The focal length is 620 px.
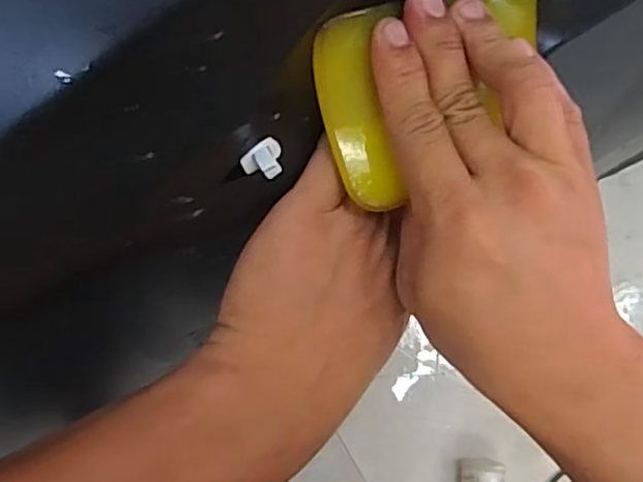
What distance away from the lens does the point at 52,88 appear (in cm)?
17.3

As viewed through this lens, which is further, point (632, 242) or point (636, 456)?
point (632, 242)

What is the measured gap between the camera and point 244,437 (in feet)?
0.717

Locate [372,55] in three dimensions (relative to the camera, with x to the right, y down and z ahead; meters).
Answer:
(0.019, -0.069, 0.227)

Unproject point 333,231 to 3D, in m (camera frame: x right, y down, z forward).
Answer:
(0.005, -0.004, 0.238)

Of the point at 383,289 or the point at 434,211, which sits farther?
the point at 383,289

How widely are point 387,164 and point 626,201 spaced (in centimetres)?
128.9

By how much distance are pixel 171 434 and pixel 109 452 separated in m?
0.021

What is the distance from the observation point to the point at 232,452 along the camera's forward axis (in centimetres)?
21.6

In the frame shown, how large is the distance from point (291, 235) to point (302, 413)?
6.7 cm

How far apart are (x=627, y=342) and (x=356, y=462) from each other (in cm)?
110.3

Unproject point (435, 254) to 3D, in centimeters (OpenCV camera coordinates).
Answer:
(4.0, 0.5, 21.4)

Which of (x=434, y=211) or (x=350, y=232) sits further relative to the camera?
(x=350, y=232)

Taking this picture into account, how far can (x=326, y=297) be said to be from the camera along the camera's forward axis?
237 mm

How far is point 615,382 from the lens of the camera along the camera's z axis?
0.216m

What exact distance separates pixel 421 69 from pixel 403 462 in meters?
1.142

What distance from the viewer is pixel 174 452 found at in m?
0.210

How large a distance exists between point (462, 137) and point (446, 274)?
5.1 centimetres

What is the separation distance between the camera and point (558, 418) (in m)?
0.219

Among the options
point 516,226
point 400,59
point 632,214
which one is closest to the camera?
point 516,226

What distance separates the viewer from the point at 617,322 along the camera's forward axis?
0.230 meters

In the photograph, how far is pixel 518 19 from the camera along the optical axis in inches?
9.74

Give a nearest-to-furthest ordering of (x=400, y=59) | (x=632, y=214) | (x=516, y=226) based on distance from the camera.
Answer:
(x=516, y=226), (x=400, y=59), (x=632, y=214)
